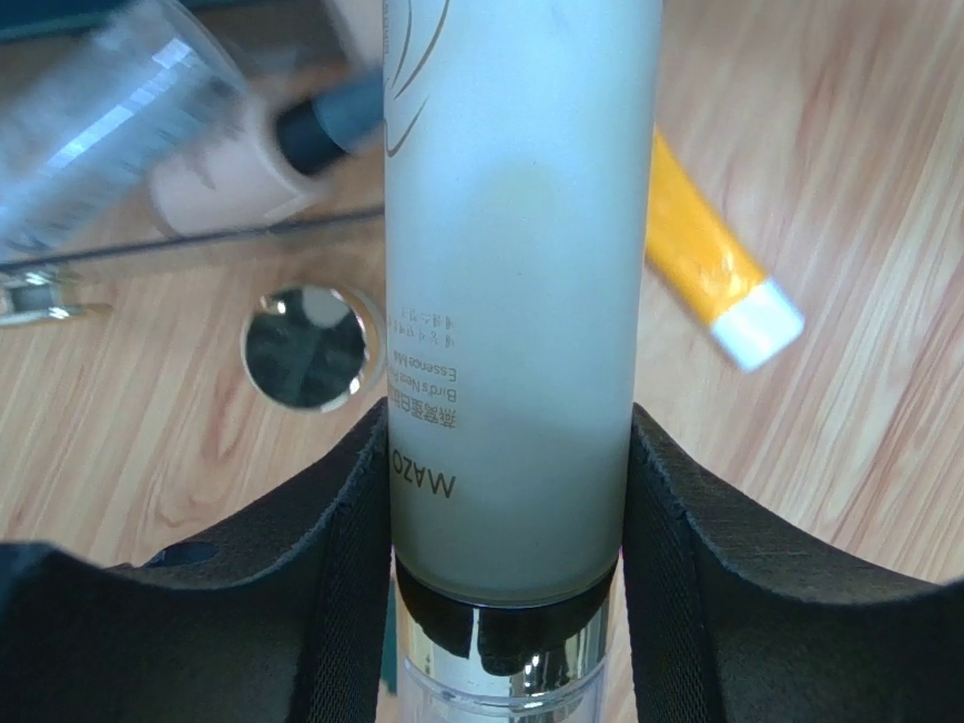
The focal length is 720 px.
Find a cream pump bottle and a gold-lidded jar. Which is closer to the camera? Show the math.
Cream pump bottle: at (513, 257), depth ~ 9.9 cm
Gold-lidded jar: at (308, 347), depth ~ 30.4 cm
Depths: 9.9 < 30.4
Answer: cream pump bottle
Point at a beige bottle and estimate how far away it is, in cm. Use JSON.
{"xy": [231, 175], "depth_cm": 21.8}
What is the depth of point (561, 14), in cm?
9.2
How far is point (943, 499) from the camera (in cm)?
33.7
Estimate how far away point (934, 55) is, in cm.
32.7
